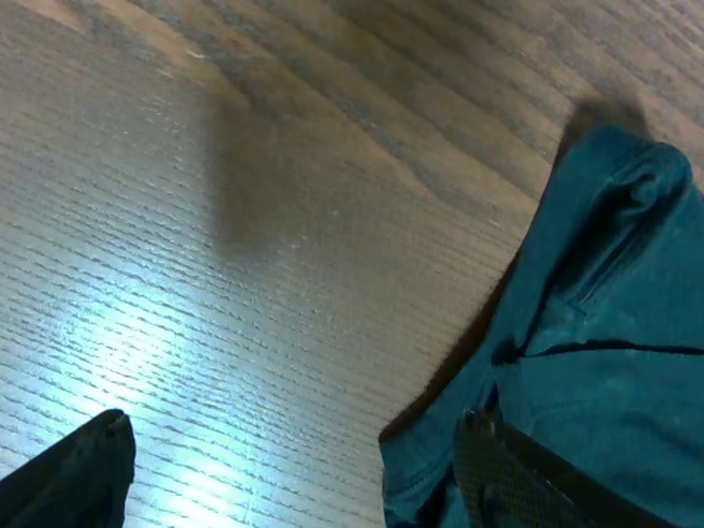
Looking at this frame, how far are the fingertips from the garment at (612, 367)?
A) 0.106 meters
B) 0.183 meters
B
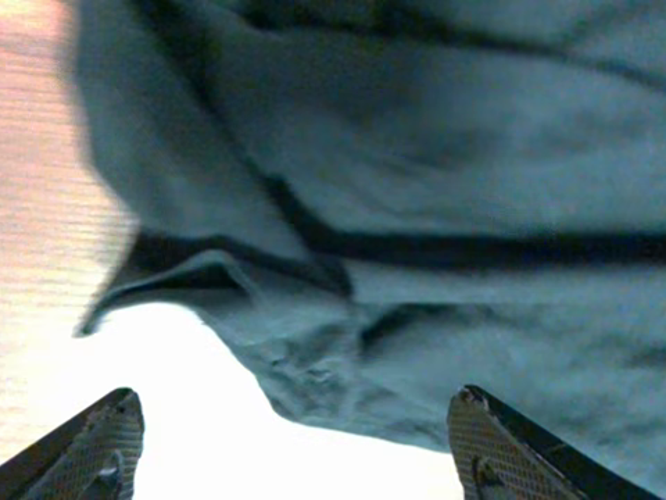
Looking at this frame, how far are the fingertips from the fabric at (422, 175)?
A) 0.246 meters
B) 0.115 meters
B
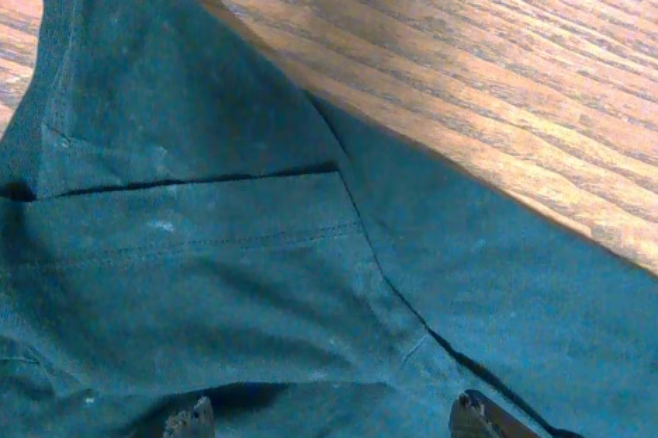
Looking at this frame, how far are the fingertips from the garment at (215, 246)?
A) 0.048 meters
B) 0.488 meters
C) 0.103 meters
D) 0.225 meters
C
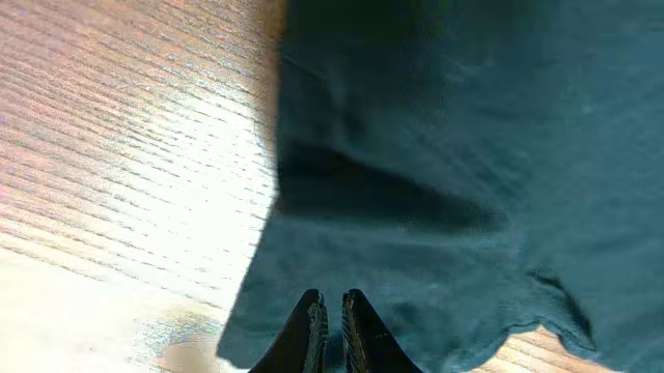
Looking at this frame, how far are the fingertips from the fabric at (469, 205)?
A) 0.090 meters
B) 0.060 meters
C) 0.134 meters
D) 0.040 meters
A
